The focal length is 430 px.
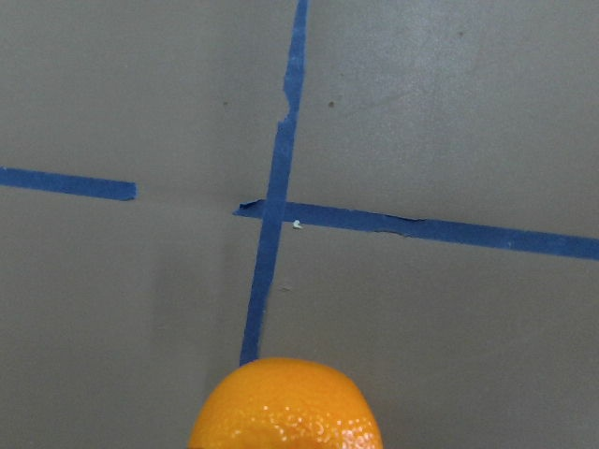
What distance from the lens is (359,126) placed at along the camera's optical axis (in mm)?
216

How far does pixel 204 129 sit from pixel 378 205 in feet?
0.319

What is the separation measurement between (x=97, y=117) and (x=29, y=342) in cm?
12.1

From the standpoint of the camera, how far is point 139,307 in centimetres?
21.5

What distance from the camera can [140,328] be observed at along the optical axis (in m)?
0.213

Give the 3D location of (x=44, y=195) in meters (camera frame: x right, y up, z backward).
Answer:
(-0.135, 0.014, -0.228)

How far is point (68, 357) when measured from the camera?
21.5cm

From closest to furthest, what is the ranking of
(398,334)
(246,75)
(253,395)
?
(253,395) → (398,334) → (246,75)

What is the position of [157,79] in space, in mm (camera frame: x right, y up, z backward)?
(-76, 77, -230)

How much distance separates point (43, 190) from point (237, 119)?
10.9 centimetres

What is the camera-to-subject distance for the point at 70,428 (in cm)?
21.0

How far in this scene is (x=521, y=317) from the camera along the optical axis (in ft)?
0.650

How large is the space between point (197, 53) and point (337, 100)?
79 mm

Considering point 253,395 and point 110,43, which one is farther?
point 110,43

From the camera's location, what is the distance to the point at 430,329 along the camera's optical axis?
0.201m

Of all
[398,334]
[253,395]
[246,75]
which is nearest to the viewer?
[253,395]

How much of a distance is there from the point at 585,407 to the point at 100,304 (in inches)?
9.13

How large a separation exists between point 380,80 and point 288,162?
0.062 m

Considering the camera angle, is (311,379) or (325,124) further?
(325,124)

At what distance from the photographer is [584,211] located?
0.202 metres

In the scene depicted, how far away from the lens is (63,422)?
0.211 metres

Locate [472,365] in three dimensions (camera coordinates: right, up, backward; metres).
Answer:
(0.078, -0.065, -0.197)

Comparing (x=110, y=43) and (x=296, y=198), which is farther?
(x=110, y=43)
